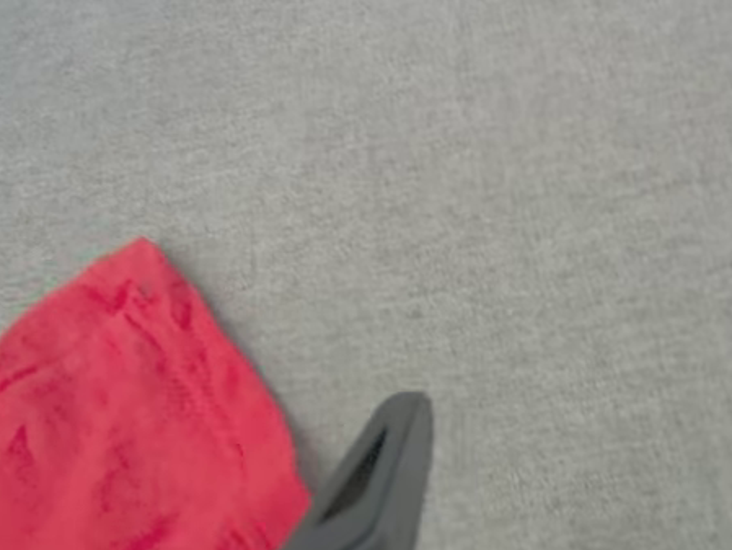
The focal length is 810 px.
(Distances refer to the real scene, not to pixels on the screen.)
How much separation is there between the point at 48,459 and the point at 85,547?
28 millimetres

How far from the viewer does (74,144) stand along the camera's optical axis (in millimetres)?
296

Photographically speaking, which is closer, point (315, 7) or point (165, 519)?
point (165, 519)

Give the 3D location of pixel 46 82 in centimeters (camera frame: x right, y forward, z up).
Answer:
(-10.7, 32.2, 6.6)

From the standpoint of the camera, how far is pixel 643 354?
18.8cm

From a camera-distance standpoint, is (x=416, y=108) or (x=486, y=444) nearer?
(x=486, y=444)

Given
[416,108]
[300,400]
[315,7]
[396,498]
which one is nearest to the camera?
[396,498]

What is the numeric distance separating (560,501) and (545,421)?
2.0cm

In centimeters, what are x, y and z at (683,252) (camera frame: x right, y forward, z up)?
(8.1, 19.8, 0.7)

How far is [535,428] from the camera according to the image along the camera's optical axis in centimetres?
18.8

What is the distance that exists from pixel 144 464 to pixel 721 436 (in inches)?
5.66

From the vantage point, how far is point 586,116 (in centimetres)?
23.0

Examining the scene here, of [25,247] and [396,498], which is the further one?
[25,247]

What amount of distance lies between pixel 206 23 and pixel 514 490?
0.206 meters

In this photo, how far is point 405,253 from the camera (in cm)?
22.6

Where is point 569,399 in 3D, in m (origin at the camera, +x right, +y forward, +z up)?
(0.049, 0.189, -0.030)

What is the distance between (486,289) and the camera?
0.695 ft

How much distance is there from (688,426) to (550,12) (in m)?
0.145

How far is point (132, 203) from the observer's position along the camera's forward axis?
0.889 ft

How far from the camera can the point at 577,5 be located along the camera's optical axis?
0.256 metres

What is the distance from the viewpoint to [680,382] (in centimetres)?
18.1

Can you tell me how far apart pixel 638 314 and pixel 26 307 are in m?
0.178

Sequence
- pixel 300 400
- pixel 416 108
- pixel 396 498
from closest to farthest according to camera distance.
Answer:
pixel 396 498, pixel 300 400, pixel 416 108
